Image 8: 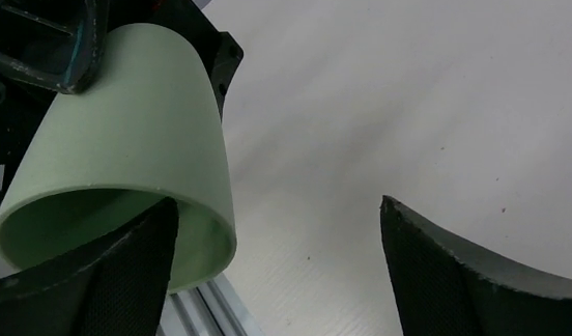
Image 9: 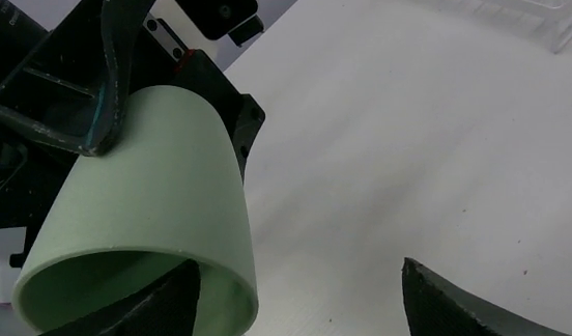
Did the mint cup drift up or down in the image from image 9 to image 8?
up

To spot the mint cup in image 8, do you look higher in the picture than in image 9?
yes

